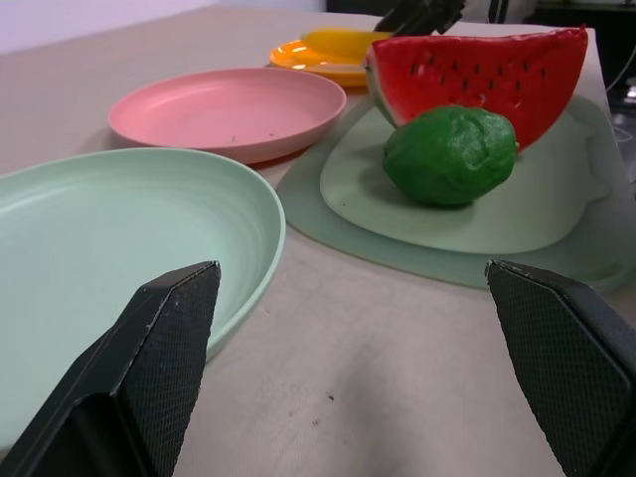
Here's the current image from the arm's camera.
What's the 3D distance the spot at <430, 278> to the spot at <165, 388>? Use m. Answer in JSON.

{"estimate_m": 0.14}

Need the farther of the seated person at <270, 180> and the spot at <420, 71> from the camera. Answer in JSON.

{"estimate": null}

